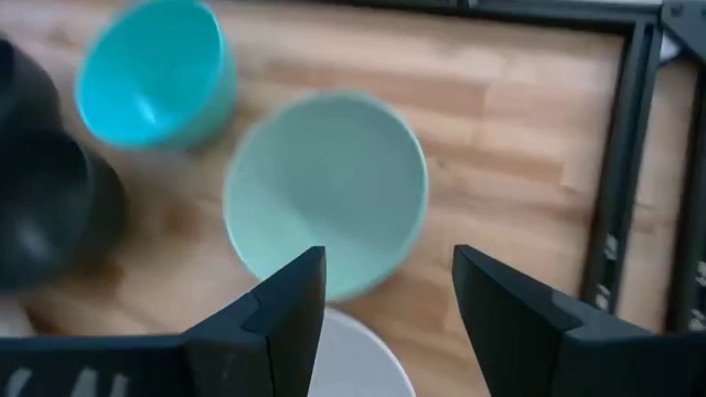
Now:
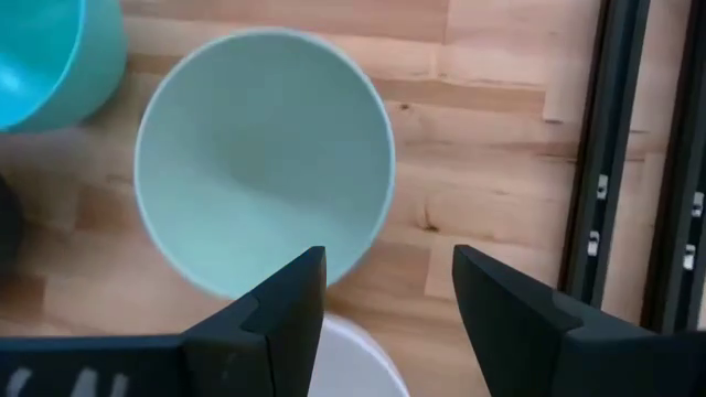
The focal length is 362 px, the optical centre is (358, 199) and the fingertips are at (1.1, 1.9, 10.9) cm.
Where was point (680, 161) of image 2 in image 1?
[687, 235]
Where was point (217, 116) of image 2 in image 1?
[294, 153]
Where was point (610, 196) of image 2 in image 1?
[619, 258]
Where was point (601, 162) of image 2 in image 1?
[610, 226]
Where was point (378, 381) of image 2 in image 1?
[389, 379]
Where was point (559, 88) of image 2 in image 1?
[575, 164]
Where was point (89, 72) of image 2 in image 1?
[210, 111]
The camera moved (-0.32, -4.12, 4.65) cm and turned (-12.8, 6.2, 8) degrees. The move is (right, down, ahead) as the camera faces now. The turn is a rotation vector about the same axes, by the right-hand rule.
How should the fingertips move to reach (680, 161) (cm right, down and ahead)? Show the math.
Same point in image 1: (687, 235)
Lens distortion: small
Without the rotation = (687, 235) rotated by (12.8, -6.2, -8) degrees = (622, 114)
Shift in x = 622 - 680 = -58 px
Pixels from centre = 622 - 358 = 264 px
Depth = (focal length * move right - pixels from centre * move ahead) / shift = (362 * (-0.32) - 264 * 4.65) / (-58) = (-115.84 - 1227.6) / (-58) = -1343.44 / (-58) = 23.2 cm
Right of the camera: about 20.9 cm
Down from the camera: about -2.5 cm
Offset = (right, down, depth) - fingertips = (20.9, -2.5, 23.2) - (1.1, 1.9, 10.9) = (19.8, -4.4, 12.3) cm
Between the fingers? no
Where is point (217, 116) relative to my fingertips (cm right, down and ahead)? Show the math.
Same point in image 1: (294, 153)
Lens distortion: small
Without the rotation = (294, 153) rotated by (12.8, -6.2, -8) degrees = (236, 78)
Shift in y = 78 - 116 = -38 px
Pixels from centre = 78 - 199 = -121 px
Depth = (focal length * move down - pixels from centre * move ahead) / shift = (362 * (-4.12) - (-121) * 4.65) / (-38) = (-1491.44 - (-562.65)) / (-38) = -928.79 / (-38) = 24.4 cm
Right of the camera = (x - centre x) * depth / focal length = (217 - 358) * 24.4 / 362 = -9.5 cm
Down from the camera = (y - centre y) * depth / focal length = (116 - 199) * 24.4 / 362 = -5.6 cm
Offset = (right, down, depth) - fingertips = (-9.5, -5.6, 24.4) - (1.1, 1.9, 10.9) = (-10.6, -7.5, 13.5) cm
Between the fingers? no
